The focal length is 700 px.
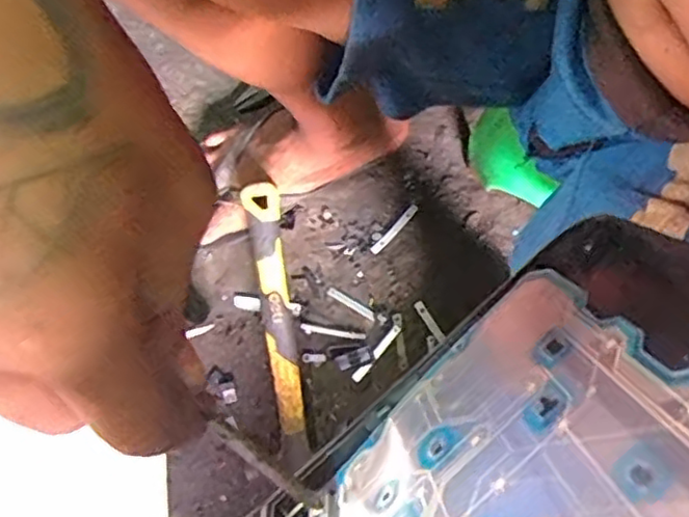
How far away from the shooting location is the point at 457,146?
737 millimetres

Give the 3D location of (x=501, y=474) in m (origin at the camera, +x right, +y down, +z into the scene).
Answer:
(0.035, 0.048, 0.154)

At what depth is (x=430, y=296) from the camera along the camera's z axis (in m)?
0.713

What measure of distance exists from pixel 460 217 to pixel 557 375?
573 mm

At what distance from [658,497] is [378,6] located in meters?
0.295

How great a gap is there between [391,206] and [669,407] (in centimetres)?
61.3

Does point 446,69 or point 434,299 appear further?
point 434,299

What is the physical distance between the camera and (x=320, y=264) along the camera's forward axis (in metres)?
0.724

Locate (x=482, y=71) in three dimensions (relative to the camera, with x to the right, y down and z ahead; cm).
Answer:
(8.8, -12.0, 44.4)

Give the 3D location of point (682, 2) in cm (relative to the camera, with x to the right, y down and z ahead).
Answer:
(16.7, -12.7, 34.5)

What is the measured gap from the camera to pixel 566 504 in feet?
0.438

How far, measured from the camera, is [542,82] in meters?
0.466

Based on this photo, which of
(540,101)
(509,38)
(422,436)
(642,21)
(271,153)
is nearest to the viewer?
(422,436)

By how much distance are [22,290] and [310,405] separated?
0.571m

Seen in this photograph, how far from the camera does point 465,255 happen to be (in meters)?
0.720

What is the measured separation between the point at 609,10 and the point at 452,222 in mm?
364

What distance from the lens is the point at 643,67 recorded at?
37.0 cm

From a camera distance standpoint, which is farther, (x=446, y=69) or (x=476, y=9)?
(x=446, y=69)

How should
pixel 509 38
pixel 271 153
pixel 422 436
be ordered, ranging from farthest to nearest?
pixel 271 153 > pixel 509 38 > pixel 422 436

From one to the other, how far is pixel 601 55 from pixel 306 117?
0.279m

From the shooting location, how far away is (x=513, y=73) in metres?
0.455

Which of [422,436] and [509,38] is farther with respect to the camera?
[509,38]

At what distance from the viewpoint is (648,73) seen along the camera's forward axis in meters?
0.370
